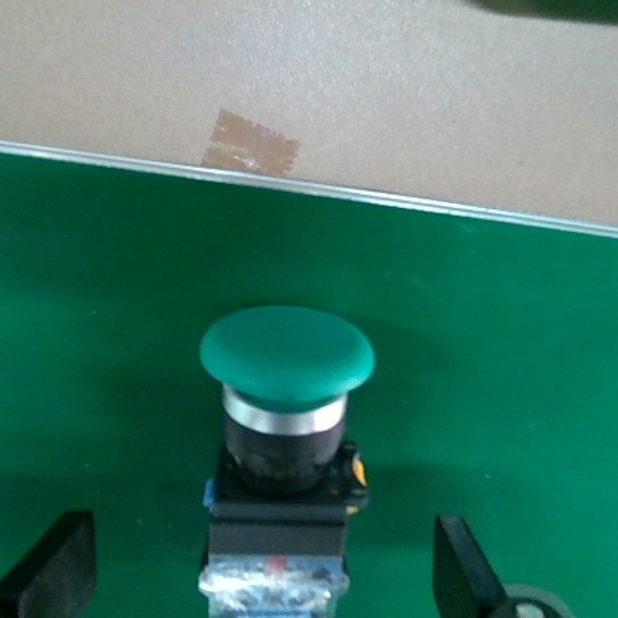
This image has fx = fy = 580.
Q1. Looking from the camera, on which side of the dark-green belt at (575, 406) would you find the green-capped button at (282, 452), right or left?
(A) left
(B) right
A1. (A) left

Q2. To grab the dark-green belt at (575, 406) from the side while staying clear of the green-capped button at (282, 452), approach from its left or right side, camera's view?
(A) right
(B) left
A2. (A) right

